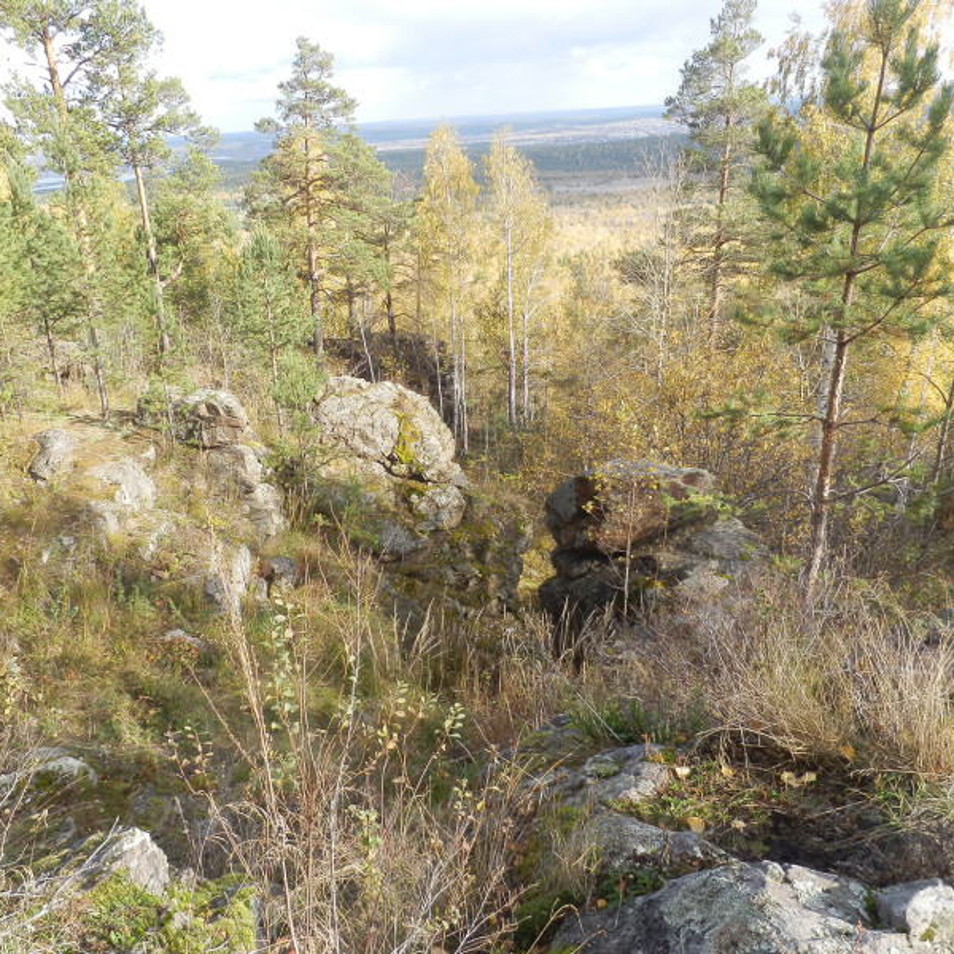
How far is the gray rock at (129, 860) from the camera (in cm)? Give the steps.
Endpoints: (76, 873), (169, 873)
Physical span ≈ 34.3 cm
Span in the image = 169 - 76 = 93 px
Focal length ≈ 600 px
Distance = focal length · physical span / span in the image = 600 · 34.3 / 93 = 221.3 cm
